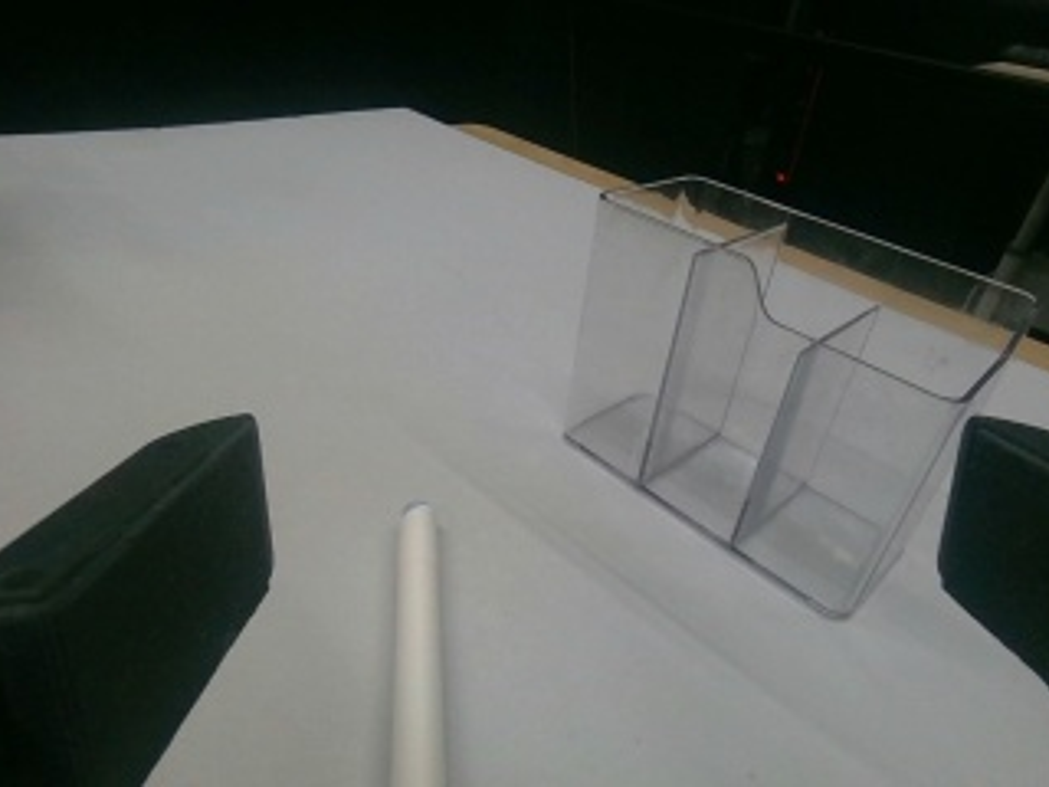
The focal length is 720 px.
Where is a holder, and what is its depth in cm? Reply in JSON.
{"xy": [794, 352], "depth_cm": 20.3}
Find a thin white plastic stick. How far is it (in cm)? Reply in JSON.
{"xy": [417, 723], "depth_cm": 17.4}
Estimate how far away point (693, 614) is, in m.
0.222
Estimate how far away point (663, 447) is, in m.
0.254
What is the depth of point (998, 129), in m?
1.637
